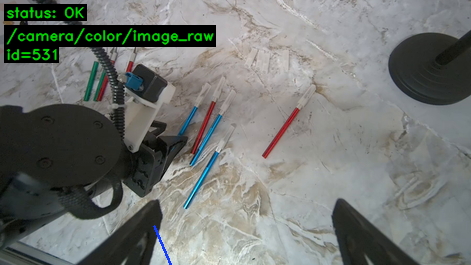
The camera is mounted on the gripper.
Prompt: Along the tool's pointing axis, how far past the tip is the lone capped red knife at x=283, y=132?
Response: 0.181 m

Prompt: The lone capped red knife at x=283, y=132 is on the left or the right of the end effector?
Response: right

